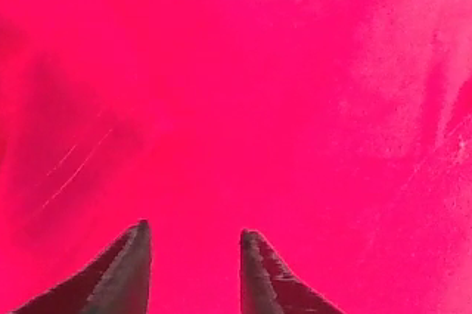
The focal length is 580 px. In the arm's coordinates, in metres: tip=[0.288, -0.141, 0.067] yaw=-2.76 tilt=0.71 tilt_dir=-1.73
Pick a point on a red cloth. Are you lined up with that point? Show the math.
Red cloth: pixel (37, 33)
Spot straight below the gripper: (134, 180)
Error right in the picture ≈ -0.029 m
Error up in the picture ≈ 0.051 m
Picture right, in the arm's axes = (cos(yaw), sin(yaw)) = (cos(-2.76), sin(-2.76)) = (-0.928, -0.372)
Picture up, in the arm's axes = (-sin(yaw), cos(yaw)) = (0.372, -0.928)
Move = error right · picture right + error up · picture up = -0.029 · (-0.928, -0.372) + 0.051 · (0.372, -0.928) = (0.046, -0.037) m
Target = tip + move = (0.288, -0.141) + (0.046, -0.037) = (0.334, -0.178) m
Length of the move = √(0.046² + (-0.037)²) = 0.059 m
Lined up (within 0.02 m)? 0.059 ≥ 0.02, so no
